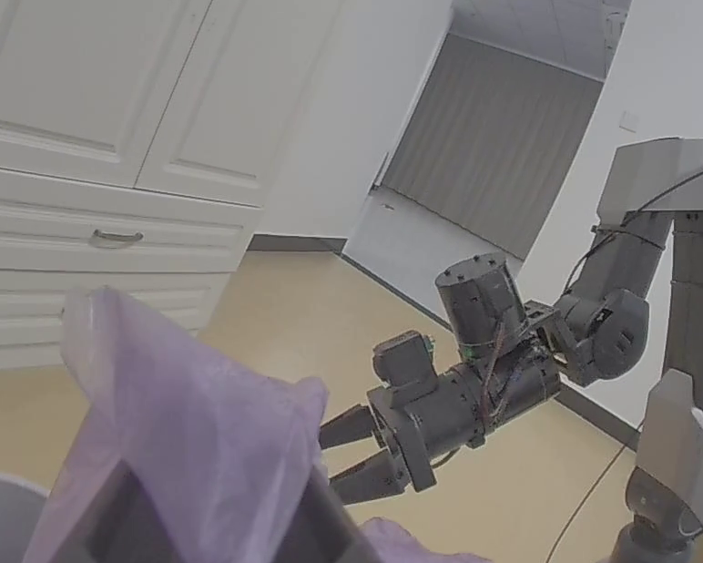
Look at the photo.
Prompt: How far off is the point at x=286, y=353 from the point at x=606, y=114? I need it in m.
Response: The distance separating the point at x=606, y=114 and the point at x=286, y=353 is roughly 1.831 meters.

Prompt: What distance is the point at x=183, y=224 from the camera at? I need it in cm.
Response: The distance between the lens and the point at x=183, y=224 is 94.6 centimeters.

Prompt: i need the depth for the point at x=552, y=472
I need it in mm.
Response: The estimated depth of the point at x=552, y=472 from the camera is 1675 millimeters.

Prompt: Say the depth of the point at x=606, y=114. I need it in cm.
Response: The range from the camera to the point at x=606, y=114 is 213.1 centimeters.

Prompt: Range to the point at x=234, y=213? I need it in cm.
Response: Looking through the camera, the point at x=234, y=213 is about 106.0 centimeters away.

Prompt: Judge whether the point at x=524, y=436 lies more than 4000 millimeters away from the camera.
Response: No.

